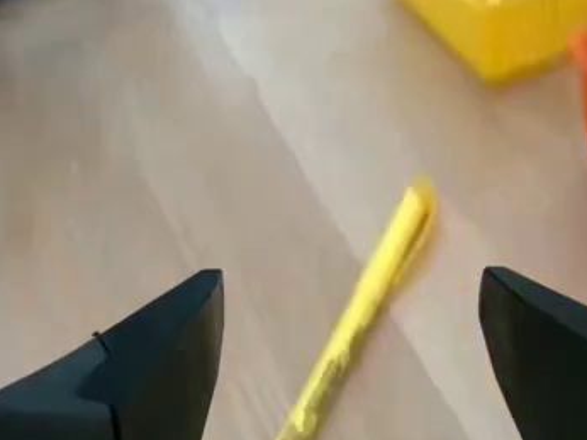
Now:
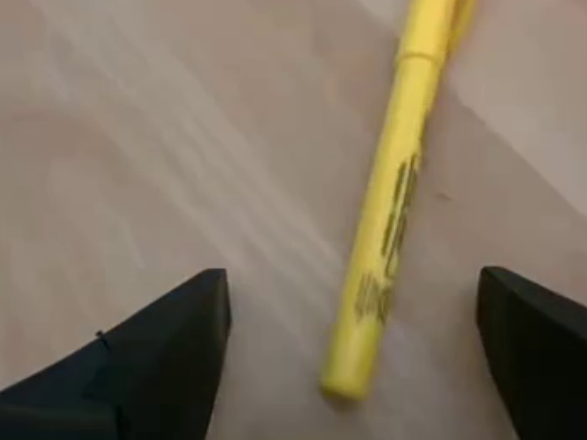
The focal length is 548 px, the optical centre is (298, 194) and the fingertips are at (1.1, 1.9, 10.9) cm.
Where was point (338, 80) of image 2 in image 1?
[323, 300]
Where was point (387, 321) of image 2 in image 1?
out of view
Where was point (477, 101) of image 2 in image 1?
[405, 322]
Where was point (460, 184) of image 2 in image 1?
[377, 381]
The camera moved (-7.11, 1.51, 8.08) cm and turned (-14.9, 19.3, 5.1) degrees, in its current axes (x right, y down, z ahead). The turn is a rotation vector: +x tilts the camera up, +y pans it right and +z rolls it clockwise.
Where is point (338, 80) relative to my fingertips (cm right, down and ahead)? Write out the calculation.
Same point in image 1: (323, 300)
Lens distortion: small
Corrected for the turn = (323, 300) rotated by (14.9, -19.3, -5.1) degrees = (137, 162)
Shift in x = 137 − 338 = -201 px
Pixels from centre = 137 − 298 = -161 px
Depth = (focal length × move right − pixels from centre × move ahead) ÷ shift = (548 × (-7.11) − (-161) × 8.08) ÷ (-201) = (-3896.28 − (-1300.88)) ÷ (-201) = -2595.4 ÷ (-201) = 12.9 cm
Right of the camera = (x − centre x) × depth ÷ focal length = (338 − 298) × 12.9 ÷ 548 = 0.9 cm
Down from the camera = (y − centre y) × depth ÷ focal length = (80 − 194) × 12.9 ÷ 548 = -2.7 cm
Offset = (right, down, depth) − fingertips = (0.9, -2.7, 12.9) − (1.1, 1.9, 10.9) = (-0.2, -4.6, 2.0) cm
Between the fingers? no
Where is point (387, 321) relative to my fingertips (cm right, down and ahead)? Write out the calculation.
Same point in image 1: out of view, so can't triangulate
Estimated depth ≈ 10.6 cm
Right of the camera = (x − centre x) × depth ÷ focal length = (387 − 298) × 10.6 ÷ 548 = 1.7 cm
Down from the camera = (y − centre y) × depth ÷ focal length = (321 − 194) × 10.6 ÷ 548 = 2.5 cm
Offset = (right, down, depth) − fingertips = (1.7, 2.5, 10.6) − (1.1, 1.9, 10.9) = (0.6, 0.6, -0.3) cm
Between the fingers? yes
